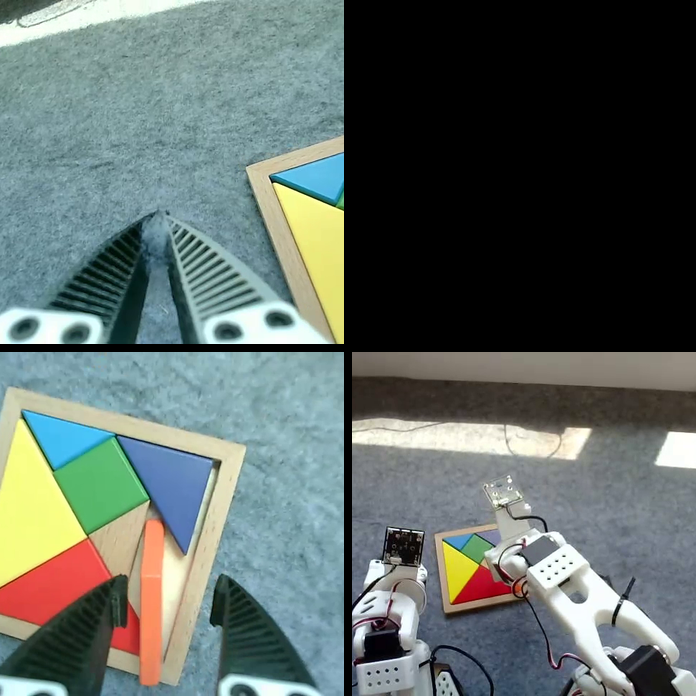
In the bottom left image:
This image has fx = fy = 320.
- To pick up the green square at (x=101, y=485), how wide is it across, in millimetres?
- I'd put it at 36 millimetres.
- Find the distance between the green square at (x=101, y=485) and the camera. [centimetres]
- Maybe 16.0 centimetres.
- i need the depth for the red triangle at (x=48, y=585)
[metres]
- Its depth is about 0.163 metres.
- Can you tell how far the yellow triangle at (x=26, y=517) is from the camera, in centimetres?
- Maybe 16.5 centimetres.
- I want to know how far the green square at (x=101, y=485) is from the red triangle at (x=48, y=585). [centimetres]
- It's about 5.7 centimetres.
